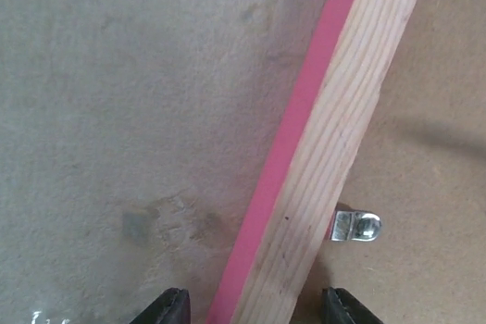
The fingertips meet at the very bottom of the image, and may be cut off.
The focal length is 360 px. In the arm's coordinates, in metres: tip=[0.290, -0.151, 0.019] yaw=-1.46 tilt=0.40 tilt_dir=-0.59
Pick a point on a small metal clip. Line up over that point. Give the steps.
Small metal clip: pixel (352, 224)
Where the gripper would land: (256, 309)
Offset right in the image ≈ 0.026 m
Offset up in the image ≈ 0.021 m
Image right, in the arm's axes = (cos(yaw), sin(yaw)) = (cos(-1.46), sin(-1.46)) = (0.111, -0.994)
Image up, in the arm's axes = (-sin(yaw), cos(yaw)) = (0.994, 0.111)
Move = offset right * image right + offset up * image up = 0.026 * (0.111, -0.994) + 0.021 * (0.994, 0.111) = (0.024, -0.024) m
Target = tip + move = (0.290, -0.151) + (0.024, -0.024) = (0.314, -0.175) m
Length of the move = sqrt(0.024^2 + (-0.024)^2) = 0.034 m
Already lined up (within 0.02 m)? 0.034 >= 0.02, so no
